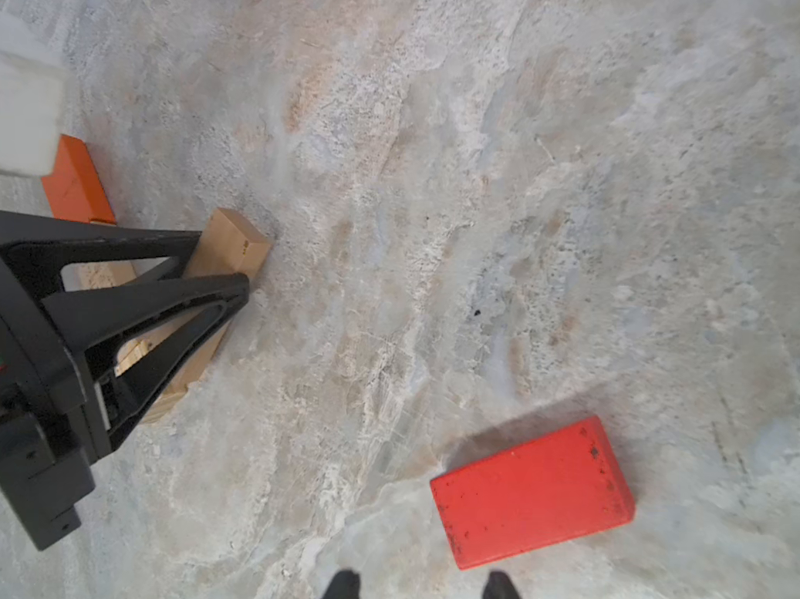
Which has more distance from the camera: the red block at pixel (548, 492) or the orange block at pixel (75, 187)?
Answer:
The orange block is further.
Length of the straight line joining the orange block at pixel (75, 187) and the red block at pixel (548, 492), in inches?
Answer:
Around 11.5 inches.
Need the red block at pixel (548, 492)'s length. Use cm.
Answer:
Around 6.2 centimeters long.
